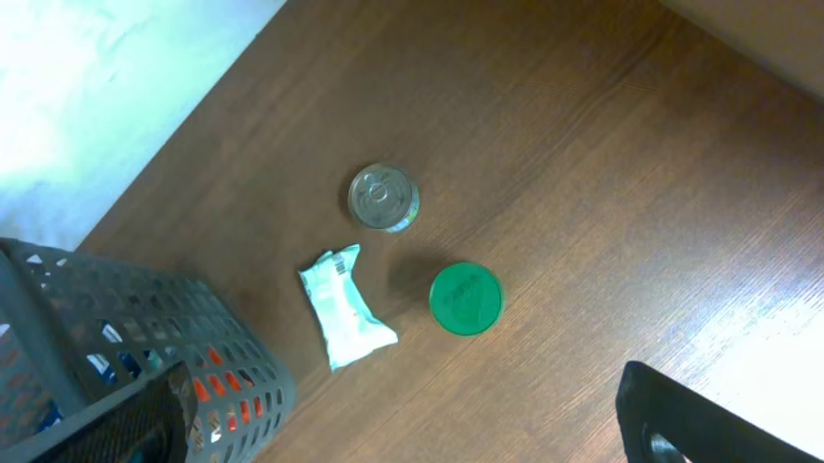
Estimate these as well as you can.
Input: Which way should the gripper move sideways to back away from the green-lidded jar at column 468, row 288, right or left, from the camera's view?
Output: Left.
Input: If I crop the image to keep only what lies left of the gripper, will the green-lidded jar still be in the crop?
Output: No.
